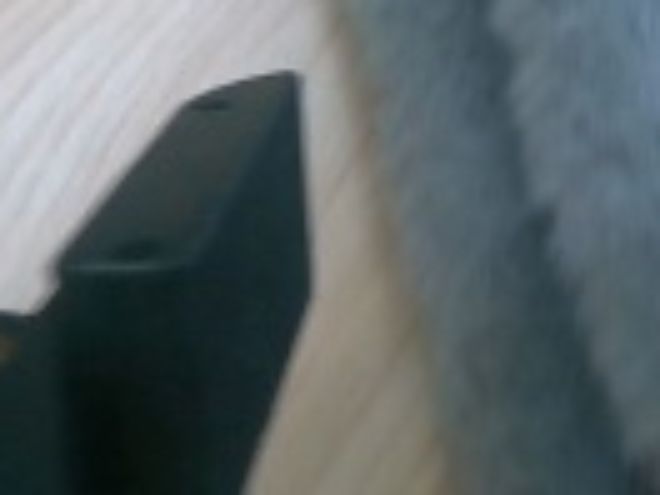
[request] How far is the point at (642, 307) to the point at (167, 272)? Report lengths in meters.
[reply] About 0.09 m.
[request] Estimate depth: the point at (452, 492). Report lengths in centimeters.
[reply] About 17 cm.
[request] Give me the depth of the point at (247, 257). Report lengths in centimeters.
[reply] About 9 cm.
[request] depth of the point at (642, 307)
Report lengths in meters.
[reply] About 0.15 m.
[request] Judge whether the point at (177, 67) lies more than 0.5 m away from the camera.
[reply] No.
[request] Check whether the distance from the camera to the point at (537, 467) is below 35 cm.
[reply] Yes.
